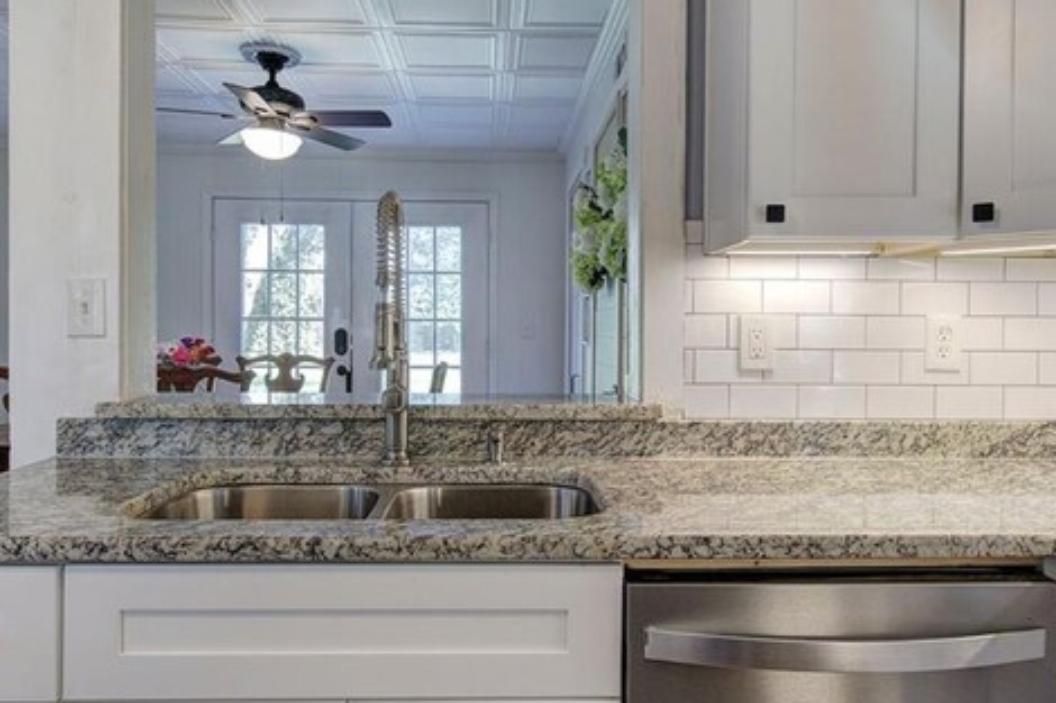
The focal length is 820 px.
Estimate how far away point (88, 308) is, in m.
1.637
